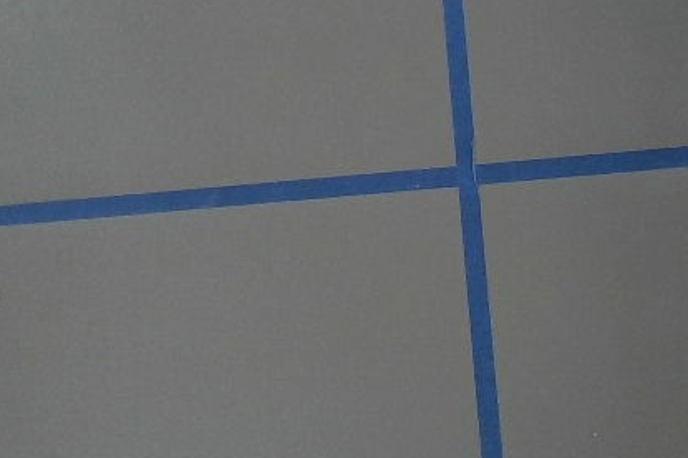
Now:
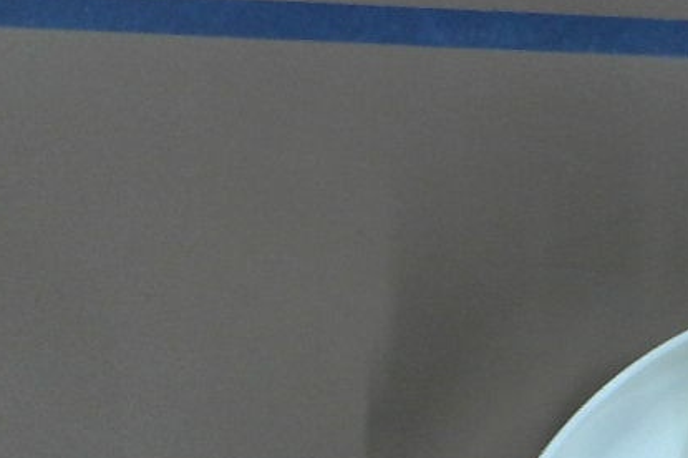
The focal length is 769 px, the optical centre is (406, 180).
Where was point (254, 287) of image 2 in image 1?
[647, 300]
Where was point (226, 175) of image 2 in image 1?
[623, 244]
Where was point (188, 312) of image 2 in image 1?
[615, 316]
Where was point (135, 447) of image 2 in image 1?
[599, 387]
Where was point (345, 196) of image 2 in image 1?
[686, 247]
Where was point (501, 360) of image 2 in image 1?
out of view
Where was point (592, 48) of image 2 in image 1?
out of view
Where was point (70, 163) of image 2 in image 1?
[544, 248]
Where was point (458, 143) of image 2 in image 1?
out of view
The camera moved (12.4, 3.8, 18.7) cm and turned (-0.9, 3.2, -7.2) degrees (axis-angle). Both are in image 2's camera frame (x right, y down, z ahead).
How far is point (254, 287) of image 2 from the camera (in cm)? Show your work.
Same point in image 1: (647, 300)
Lens distortion: small
Corrected for the turn = (647, 300) rotated by (0.9, -3.2, 7.2) degrees = (584, 312)
Shift in x = 584 - 254 = 330 px
Pixels from centre = 584 - 406 = 178 px
Depth = (focal length * move right - pixels from centre * move ahead) / shift = (769 * 12.4 - 178 * 18.7) / 330 = (9535.6 - 3328.6) / 330 = 6207 / 330 = 18.8 cm
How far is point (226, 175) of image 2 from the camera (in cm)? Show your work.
Same point in image 1: (623, 244)
Lens distortion: small
Corrected for the turn = (623, 244) rotated by (0.9, -3.2, 7.2) degrees = (568, 255)
Shift in x = 568 - 226 = 342 px
Pixels from centre = 568 - 406 = 162 px
Depth = (focal length * move right - pixels from centre * move ahead) / shift = (769 * 12.4 - 162 * 18.7) / 342 = (9535.6 - 3029.4) / 342 = 6506.2 / 342 = 19.0 cm
